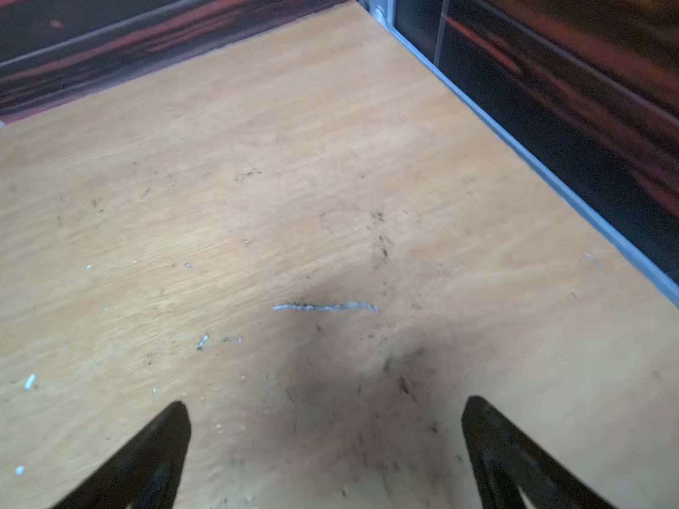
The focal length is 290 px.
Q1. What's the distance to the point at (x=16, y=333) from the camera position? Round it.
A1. 7 inches

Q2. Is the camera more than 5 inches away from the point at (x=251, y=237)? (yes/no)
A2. yes

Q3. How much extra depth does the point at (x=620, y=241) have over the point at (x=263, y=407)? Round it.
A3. 2 inches

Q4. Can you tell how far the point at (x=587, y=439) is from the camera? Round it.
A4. 5 inches

